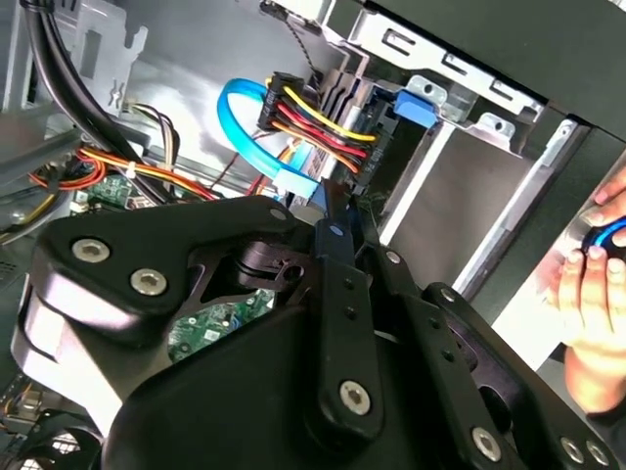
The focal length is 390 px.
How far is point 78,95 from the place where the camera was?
183 mm

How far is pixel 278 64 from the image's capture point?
0.291 m

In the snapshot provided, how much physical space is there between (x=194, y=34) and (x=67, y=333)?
0.267 meters

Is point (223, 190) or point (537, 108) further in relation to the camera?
point (223, 190)

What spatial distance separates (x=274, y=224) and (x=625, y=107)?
0.476 ft

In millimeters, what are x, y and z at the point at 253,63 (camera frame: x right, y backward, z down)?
(-43, -289, -127)

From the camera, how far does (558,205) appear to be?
6.42 inches

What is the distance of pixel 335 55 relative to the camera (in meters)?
0.290

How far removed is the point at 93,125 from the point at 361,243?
158 mm

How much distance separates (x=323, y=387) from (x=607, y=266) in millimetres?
377

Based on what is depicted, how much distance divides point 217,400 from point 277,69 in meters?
0.276

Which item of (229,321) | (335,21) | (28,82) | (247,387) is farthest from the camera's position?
(229,321)

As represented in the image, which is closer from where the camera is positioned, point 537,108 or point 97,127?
point 537,108

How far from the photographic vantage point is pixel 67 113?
0.608ft

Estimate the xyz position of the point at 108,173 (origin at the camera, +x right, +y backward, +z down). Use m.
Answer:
(-0.157, -0.296, -0.045)

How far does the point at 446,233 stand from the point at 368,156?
0.364 feet

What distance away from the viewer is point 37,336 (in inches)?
2.92

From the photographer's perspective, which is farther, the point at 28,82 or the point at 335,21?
the point at 28,82

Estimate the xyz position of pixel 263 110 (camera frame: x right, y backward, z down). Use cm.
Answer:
(-2.0, -16.4, -5.2)

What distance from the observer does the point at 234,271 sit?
0.352ft

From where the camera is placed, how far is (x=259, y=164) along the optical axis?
0.152 metres

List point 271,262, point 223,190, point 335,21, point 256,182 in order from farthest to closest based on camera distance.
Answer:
1. point 223,190
2. point 256,182
3. point 335,21
4. point 271,262

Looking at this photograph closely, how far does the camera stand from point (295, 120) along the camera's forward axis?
16.0 centimetres
